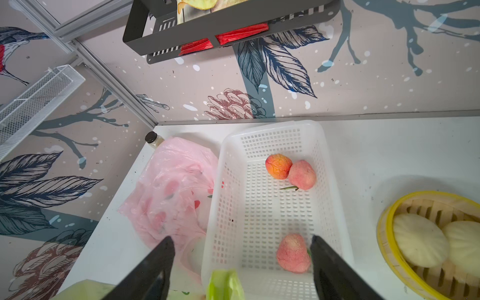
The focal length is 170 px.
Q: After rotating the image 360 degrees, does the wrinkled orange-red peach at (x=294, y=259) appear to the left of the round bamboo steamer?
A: yes
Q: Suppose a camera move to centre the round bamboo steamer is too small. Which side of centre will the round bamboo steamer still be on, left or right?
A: right
